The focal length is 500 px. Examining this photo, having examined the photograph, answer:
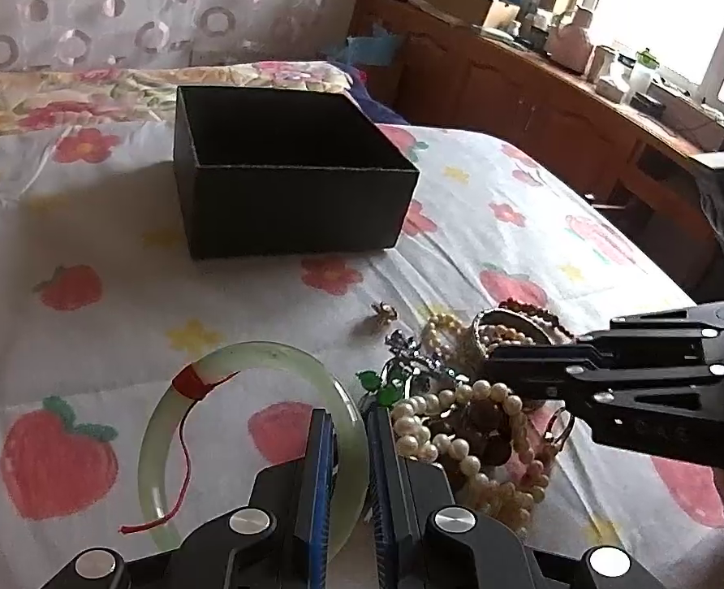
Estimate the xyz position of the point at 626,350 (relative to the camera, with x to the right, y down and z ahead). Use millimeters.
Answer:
(127, 27, 215)

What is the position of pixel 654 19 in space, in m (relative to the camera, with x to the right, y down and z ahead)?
(1.141, -1.064, 1.479)

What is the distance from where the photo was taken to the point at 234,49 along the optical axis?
194.1cm

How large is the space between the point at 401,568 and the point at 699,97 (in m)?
1.936

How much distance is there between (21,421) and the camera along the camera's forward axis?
0.161 meters

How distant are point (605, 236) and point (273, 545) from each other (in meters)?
0.447

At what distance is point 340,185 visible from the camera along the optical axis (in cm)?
26.2

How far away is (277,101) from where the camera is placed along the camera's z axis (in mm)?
341

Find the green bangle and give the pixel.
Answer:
(244,438)

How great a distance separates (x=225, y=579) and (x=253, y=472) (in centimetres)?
12.1

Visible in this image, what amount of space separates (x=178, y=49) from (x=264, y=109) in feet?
6.147

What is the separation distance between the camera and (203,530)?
0.239 feet

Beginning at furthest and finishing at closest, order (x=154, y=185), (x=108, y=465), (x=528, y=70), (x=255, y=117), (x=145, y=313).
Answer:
1. (x=528, y=70)
2. (x=255, y=117)
3. (x=154, y=185)
4. (x=145, y=313)
5. (x=108, y=465)

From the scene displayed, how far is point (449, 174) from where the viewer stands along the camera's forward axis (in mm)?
435

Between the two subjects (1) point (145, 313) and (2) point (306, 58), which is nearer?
(1) point (145, 313)

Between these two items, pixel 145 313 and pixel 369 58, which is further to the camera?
pixel 369 58

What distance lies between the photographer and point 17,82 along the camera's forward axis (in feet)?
3.191

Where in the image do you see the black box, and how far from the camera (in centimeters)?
[287, 186], 25.0 centimeters

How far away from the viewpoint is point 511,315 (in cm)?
27.5
